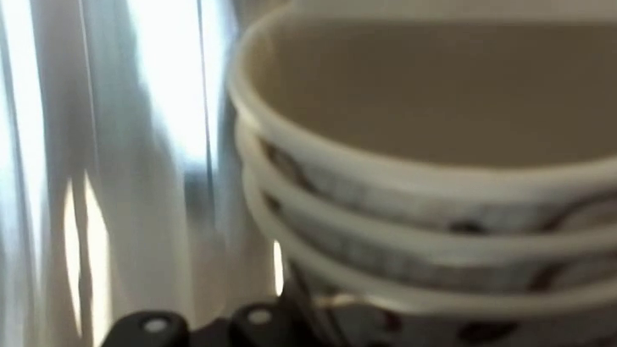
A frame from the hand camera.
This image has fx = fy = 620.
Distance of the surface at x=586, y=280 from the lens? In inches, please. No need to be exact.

4

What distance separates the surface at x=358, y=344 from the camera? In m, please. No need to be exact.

0.10

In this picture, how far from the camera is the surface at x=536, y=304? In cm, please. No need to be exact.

9

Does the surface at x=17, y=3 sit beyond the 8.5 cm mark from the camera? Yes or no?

yes

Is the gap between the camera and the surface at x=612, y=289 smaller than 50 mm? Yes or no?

no

